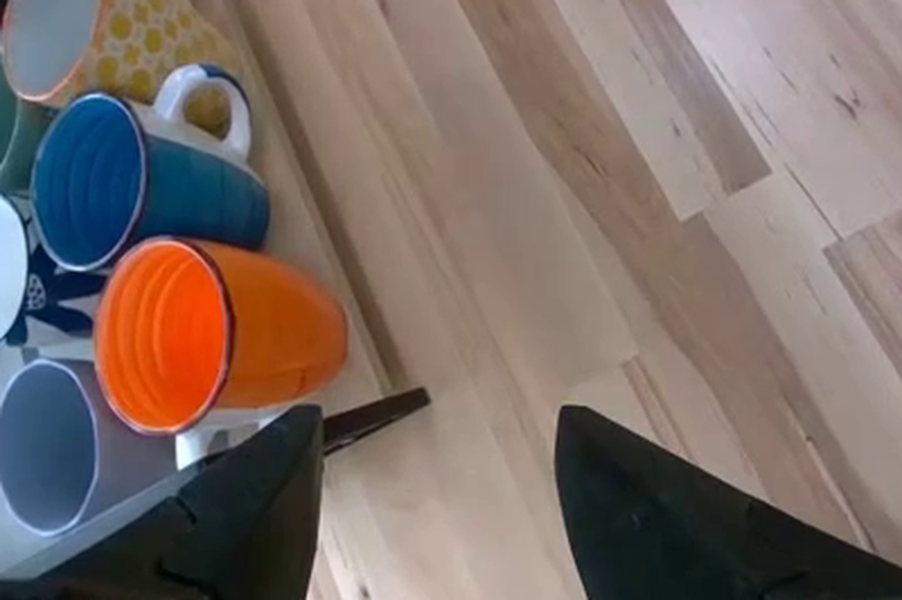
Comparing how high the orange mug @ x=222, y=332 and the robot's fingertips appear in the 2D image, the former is higher.
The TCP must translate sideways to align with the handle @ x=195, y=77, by 10 cm left.
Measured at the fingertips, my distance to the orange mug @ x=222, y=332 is 20 cm.
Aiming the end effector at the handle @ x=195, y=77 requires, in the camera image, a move up.
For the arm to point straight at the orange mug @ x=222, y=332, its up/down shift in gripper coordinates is 5 cm down.
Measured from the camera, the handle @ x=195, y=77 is 35 cm away.
